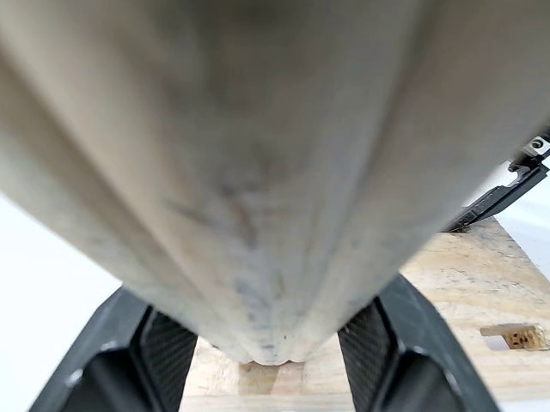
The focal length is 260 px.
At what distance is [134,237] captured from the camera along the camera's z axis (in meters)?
0.045

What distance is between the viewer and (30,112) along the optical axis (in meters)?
0.032

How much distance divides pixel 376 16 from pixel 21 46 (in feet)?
0.139

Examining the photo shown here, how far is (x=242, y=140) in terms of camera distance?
0.111 feet

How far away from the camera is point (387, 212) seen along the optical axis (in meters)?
0.042

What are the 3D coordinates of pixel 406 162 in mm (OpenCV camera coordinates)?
(18, -8, 36)

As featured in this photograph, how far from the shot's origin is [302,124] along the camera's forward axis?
33mm

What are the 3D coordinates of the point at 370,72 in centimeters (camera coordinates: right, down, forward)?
(1.1, -1.7, 3.1)

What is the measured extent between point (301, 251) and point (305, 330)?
0.034 m

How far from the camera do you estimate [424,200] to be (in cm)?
4.1

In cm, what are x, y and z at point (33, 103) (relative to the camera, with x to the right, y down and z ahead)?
(-3.0, -1.4, 3.2)

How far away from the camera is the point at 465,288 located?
13.0 cm

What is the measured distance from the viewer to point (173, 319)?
6.7 cm

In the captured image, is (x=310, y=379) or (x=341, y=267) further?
(x=310, y=379)

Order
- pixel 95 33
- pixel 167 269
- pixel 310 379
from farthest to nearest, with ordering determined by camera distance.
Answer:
1. pixel 310 379
2. pixel 167 269
3. pixel 95 33

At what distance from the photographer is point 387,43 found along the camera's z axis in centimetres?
2.9

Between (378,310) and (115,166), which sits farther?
(378,310)

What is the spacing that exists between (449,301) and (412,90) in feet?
0.421

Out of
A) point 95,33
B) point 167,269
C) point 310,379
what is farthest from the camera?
point 310,379

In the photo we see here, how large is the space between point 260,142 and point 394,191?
0.86 inches
